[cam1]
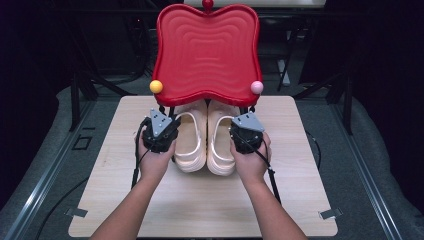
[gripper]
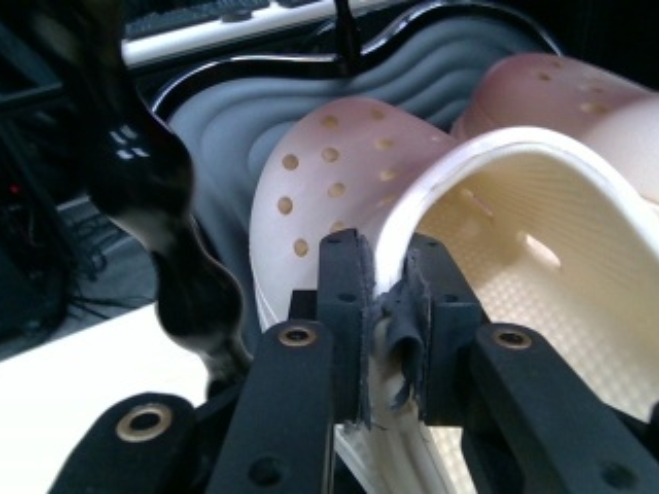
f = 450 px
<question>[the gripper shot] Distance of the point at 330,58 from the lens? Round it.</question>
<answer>29 centimeters</answer>
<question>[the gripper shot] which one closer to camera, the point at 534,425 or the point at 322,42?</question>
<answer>the point at 534,425</answer>
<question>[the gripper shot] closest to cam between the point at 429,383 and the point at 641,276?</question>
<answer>the point at 429,383</answer>
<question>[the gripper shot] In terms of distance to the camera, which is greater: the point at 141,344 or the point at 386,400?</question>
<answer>the point at 141,344</answer>
